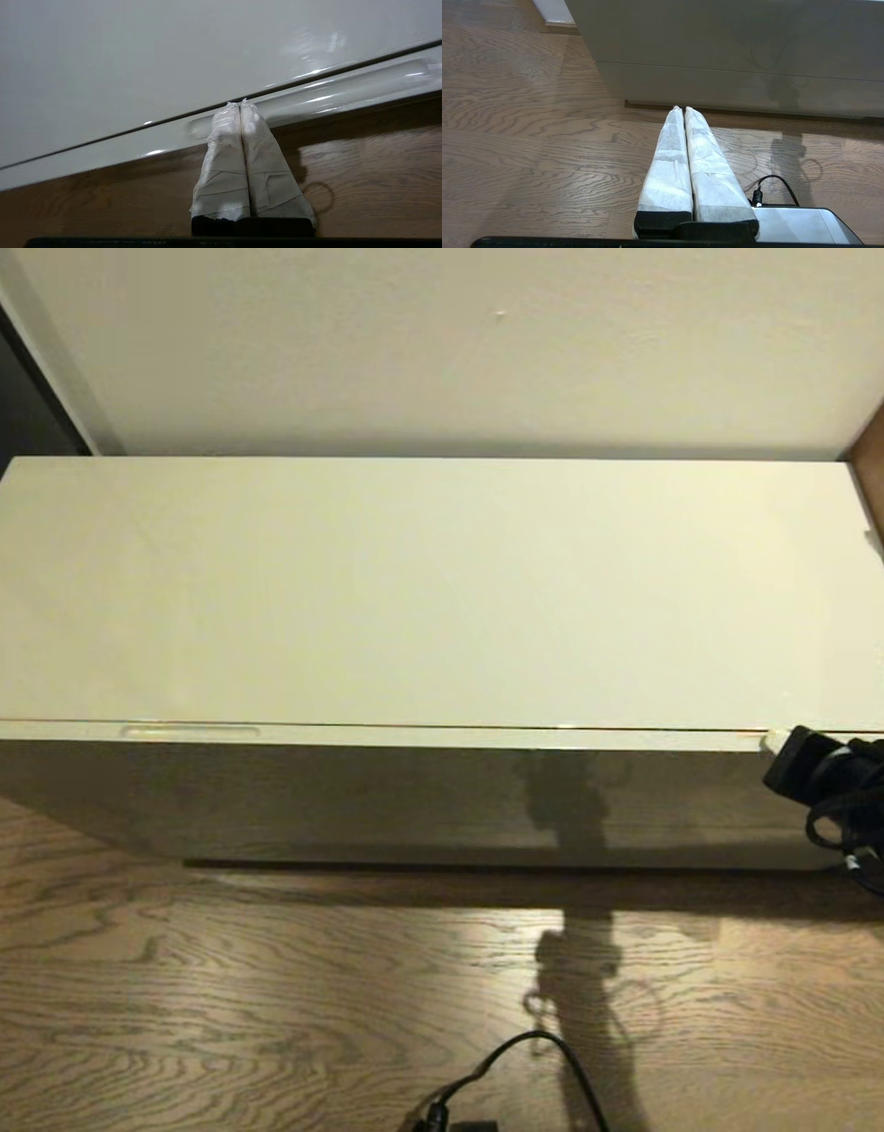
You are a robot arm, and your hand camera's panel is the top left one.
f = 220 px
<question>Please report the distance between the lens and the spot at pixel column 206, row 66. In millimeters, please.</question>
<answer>216 millimeters.</answer>
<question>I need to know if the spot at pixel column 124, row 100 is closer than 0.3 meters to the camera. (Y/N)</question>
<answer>Y.</answer>
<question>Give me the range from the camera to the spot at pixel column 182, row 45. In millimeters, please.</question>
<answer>223 millimeters.</answer>
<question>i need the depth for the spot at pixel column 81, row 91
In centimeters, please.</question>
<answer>26.8 centimeters.</answer>
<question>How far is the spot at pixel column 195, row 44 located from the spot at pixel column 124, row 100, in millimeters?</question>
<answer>101 millimeters.</answer>
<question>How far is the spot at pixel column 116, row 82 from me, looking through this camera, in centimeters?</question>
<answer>25.1 centimeters.</answer>
